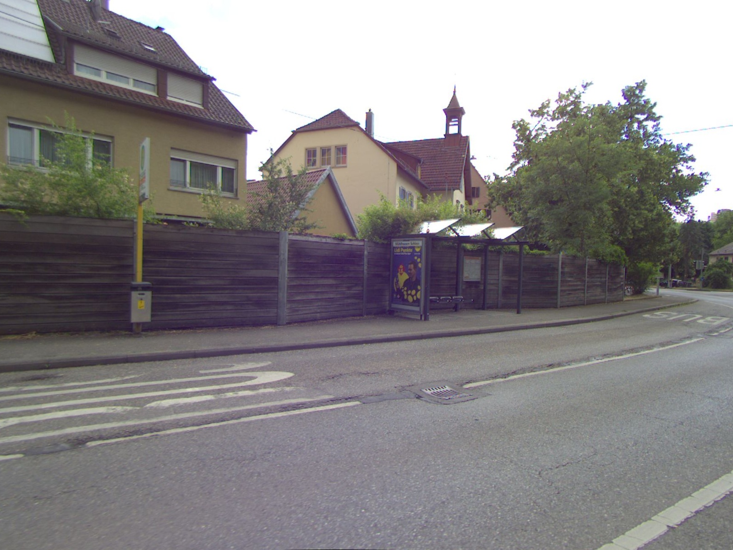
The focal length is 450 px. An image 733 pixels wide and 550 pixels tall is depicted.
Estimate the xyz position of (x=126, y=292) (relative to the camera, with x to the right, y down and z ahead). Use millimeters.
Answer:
(-4527, 309, 8249)

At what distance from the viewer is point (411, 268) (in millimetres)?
12565

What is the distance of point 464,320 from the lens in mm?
11914

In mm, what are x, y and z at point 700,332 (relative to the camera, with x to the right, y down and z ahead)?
(9345, 1538, 13178)

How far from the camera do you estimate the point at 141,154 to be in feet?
24.9

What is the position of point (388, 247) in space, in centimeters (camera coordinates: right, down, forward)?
(64, -76, 1333)

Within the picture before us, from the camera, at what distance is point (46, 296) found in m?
7.66

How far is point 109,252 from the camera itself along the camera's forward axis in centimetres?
819

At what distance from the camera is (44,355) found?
6102 millimetres

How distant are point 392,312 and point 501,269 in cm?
590

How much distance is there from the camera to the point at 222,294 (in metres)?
9.46

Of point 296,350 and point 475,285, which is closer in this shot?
point 296,350

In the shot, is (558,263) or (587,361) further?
(558,263)

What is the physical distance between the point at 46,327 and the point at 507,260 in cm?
1447

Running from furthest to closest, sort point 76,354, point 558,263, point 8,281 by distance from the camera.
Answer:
1. point 558,263
2. point 8,281
3. point 76,354

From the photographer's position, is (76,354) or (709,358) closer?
(76,354)

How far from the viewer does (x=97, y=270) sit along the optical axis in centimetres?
812

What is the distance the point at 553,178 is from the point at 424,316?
12190mm

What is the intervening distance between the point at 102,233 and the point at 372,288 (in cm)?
723

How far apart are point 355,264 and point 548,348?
5.35m

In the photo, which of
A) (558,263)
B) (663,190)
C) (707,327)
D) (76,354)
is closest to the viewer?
(76,354)

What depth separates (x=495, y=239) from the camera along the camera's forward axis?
634 inches

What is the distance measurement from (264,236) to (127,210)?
9.27 feet
